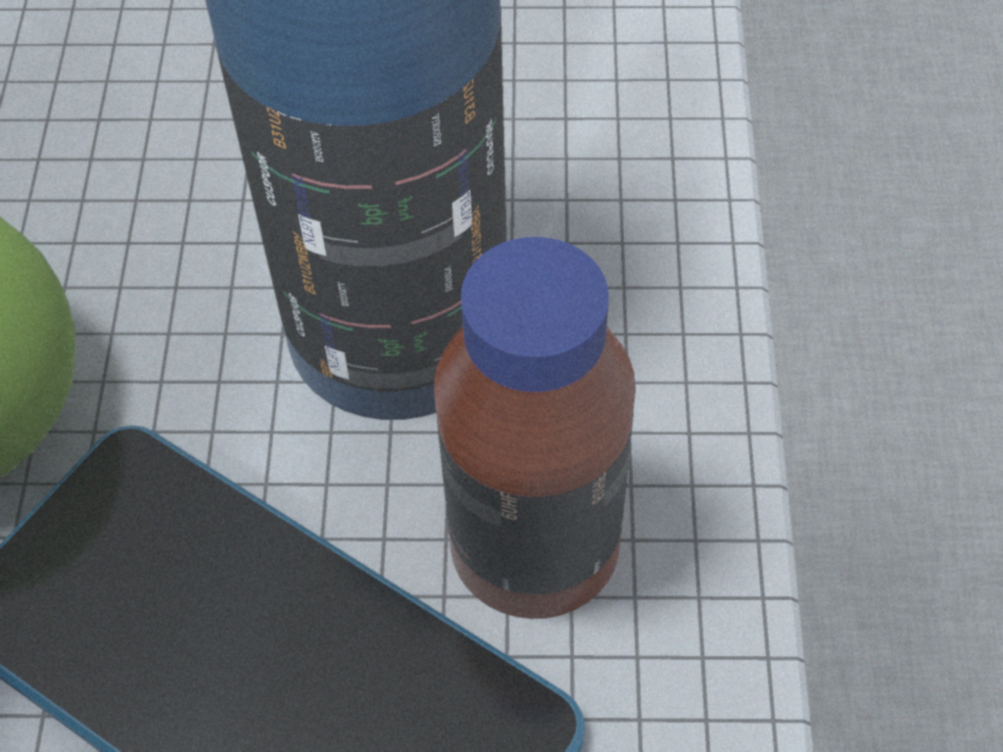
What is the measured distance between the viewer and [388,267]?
0.371 m

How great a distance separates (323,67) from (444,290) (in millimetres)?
85

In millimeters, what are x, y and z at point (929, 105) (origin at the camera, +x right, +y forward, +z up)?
(474, 1728, 300)

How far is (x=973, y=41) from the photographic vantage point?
5.837 feet

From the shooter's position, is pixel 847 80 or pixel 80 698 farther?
pixel 847 80

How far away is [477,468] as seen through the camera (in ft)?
1.112

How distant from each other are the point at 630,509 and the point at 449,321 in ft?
0.230

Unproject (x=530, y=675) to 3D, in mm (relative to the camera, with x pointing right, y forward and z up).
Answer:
(7, 380, -73)

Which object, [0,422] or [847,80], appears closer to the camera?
[0,422]

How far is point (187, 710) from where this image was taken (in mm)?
376

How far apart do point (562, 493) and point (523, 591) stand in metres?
0.050

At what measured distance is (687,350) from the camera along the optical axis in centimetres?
44.0

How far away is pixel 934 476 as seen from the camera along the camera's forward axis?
4.838ft

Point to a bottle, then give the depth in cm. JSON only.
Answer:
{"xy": [535, 430], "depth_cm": 32.6}

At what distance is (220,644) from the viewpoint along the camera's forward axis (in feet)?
1.264

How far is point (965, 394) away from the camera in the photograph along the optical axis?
59.98 inches

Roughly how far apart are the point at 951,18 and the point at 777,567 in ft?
5.046
